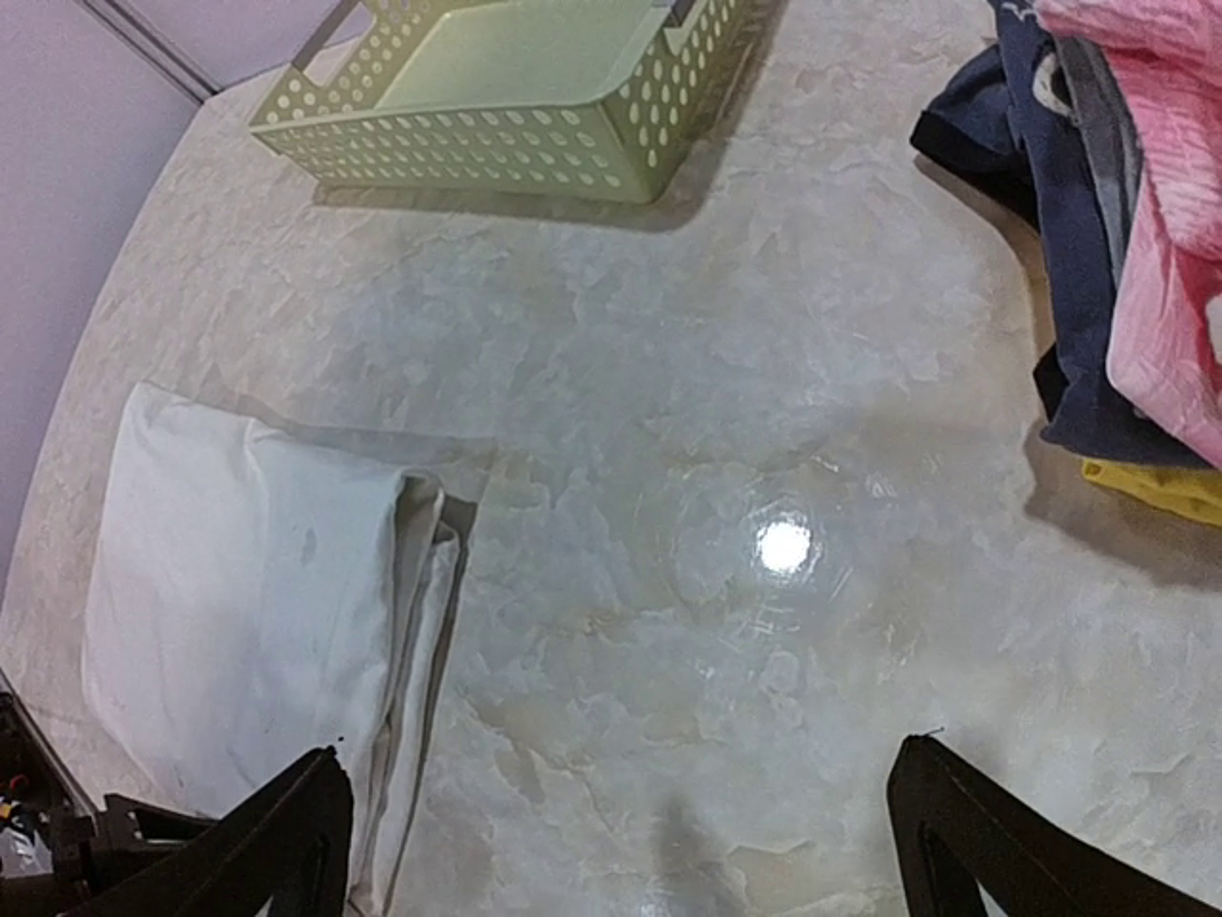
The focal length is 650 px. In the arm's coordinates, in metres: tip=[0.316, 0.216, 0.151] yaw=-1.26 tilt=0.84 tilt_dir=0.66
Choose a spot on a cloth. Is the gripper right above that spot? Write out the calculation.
Cloth: at (1156, 486)
Going straight down, the gripper lands at: (759, 724)
Error right in the image ≈ 0.155 m
Error up in the image ≈ 0.063 m
Image right, in the arm's axes = (cos(yaw), sin(yaw)) = (cos(-1.26), sin(-1.26)) = (0.306, -0.952)
Image up, in the arm's axes = (-sin(yaw), cos(yaw)) = (0.952, 0.306)
Move = error right · image right + error up · image up = 0.155 · (0.306, -0.952) + 0.063 · (0.952, 0.306) = (0.107, -0.128) m
New position = tip + move = (0.316, 0.216) + (0.107, -0.128) = (0.423, 0.088) m
Length of the move = √(0.107² + (-0.128)²) = 0.167 m
Lined up (within 0.02 m)? 0.167 ≥ 0.02, so no
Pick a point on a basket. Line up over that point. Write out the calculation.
Basket: at (482, 106)
Going straight down, the gripper lands at: (759, 724)
Error right in the image ≈ -0.081 m
Error up in the image ≈ 0.251 m
Image right, in the arm's axes = (cos(yaw), sin(yaw)) = (cos(-1.26), sin(-1.26)) = (0.306, -0.952)
Image up, in the arm's axes = (-sin(yaw), cos(yaw)) = (0.952, 0.306)
Move = error right · image right + error up · image up = -0.081 · (0.306, -0.952) + 0.251 · (0.952, 0.306) = (0.214, 0.154) m
New position = tip + move = (0.316, 0.216) + (0.214, 0.154) = (0.530, 0.370) m
Length of the move = √(0.214² + 0.154²) = 0.264 m
Lined up already (within 0.02 m)? 0.264 ≥ 0.02, so no
